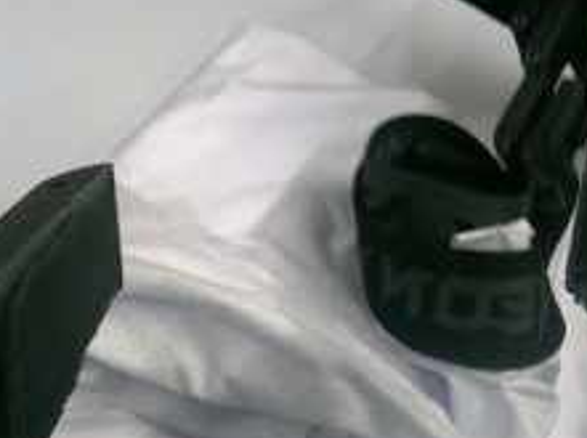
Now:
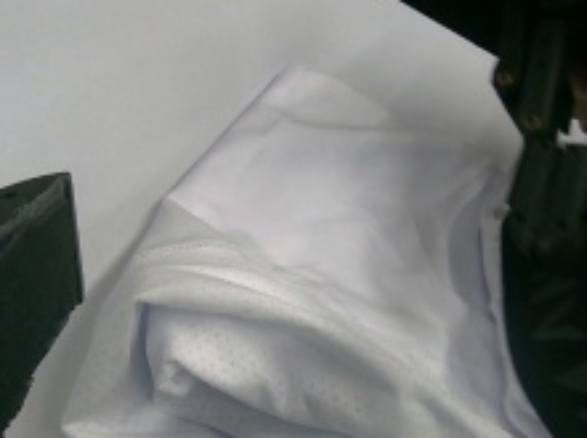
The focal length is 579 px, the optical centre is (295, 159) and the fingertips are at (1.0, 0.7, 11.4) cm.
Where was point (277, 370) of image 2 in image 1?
[194, 351]
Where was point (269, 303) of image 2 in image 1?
[181, 282]
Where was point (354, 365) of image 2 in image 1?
[273, 343]
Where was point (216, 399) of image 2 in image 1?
[132, 383]
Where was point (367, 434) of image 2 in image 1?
[292, 413]
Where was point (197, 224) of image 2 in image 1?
[126, 196]
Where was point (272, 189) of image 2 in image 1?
[216, 155]
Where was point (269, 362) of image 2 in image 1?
[186, 343]
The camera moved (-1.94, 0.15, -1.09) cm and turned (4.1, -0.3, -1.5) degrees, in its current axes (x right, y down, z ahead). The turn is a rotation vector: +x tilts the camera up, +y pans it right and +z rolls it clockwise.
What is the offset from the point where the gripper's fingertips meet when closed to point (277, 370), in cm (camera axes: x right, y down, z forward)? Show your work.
In image 1: (194, 351)
Lens distortion: small
With the camera's turn undone = (194, 351) rotated by (-4.1, 0.3, 1.5) degrees = (189, 395)
Disparity in x = 189 - 277 = -88 px
Pixels from centre = 189 - 295 = -106 px
Depth = (focal length * move right - pixels from centre * move ahead) / disparity = (579 * (-1.94) - (-106) * (-1.09)) / (-88) = (-1123.26 - 115.54) / (-88) = -1238.8 / (-88) = 14.1 cm
Right of the camera = (x - centre x) * depth / focal length = (277 - 295) * 14.1 / 579 = -0.4 cm
Down from the camera = (y - centre y) * depth / focal length = (370 - 159) * 14.1 / 579 = 5.1 cm
From the fingertips = (right, down, depth) - fingertips = (-0.4, 5.1, 14.1) - (1.0, 0.7, 11.4) = (-1.4, 4.4, 2.7) cm
Is that point where the fingertips would close? no
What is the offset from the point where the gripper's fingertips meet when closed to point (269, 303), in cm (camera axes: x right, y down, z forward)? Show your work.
In image 1: (181, 282)
Lens distortion: small
With the camera's turn undone = (181, 282) rotated by (-4.1, 0.3, 1.5) degrees = (178, 323)
Disparity in x = 178 - 269 = -91 px
Pixels from centre = 178 - 295 = -117 px
Depth = (focal length * move right - pixels from centre * move ahead) / disparity = (579 * (-1.94) - (-117) * (-1.09)) / (-91) = (-1123.26 - 127.53) / (-91) = -1250.79 / (-91) = 13.7 cm
Right of the camera = (x - centre x) * depth / focal length = (269 - 295) * 13.7 / 579 = -0.6 cm
Down from the camera = (y - centre y) * depth / focal length = (303 - 159) * 13.7 / 579 = 3.4 cm
From the fingertips = (right, down, depth) - fingertips = (-0.6, 3.4, 13.7) - (1.0, 0.7, 11.4) = (-1.6, 2.7, 2.3) cm
Is that point where the fingertips would close? no
